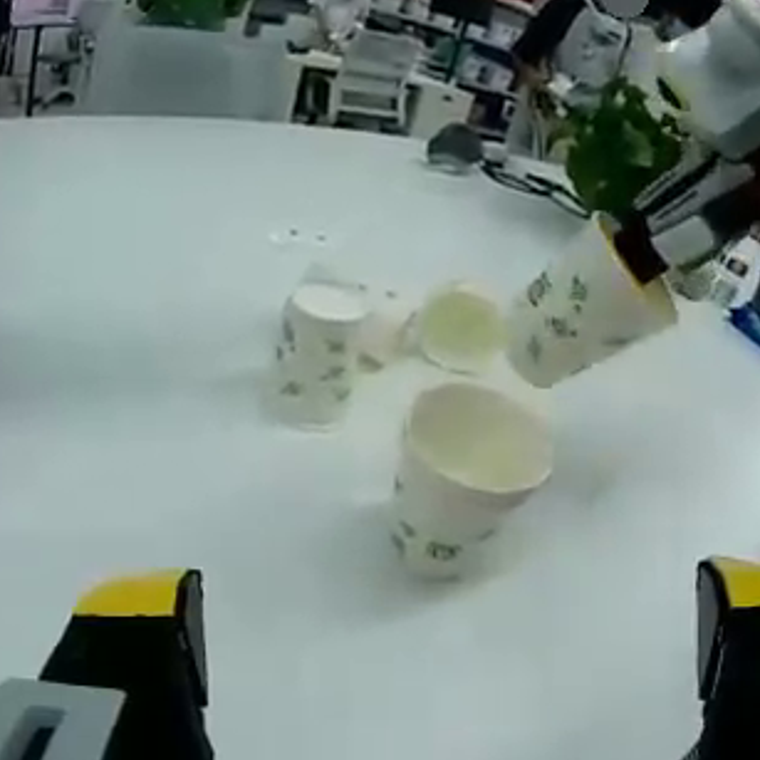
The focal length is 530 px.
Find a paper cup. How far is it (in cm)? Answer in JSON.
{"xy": [320, 328], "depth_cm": 31.6}
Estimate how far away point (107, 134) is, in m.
0.737
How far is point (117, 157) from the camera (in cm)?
66.0
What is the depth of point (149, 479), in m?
0.269
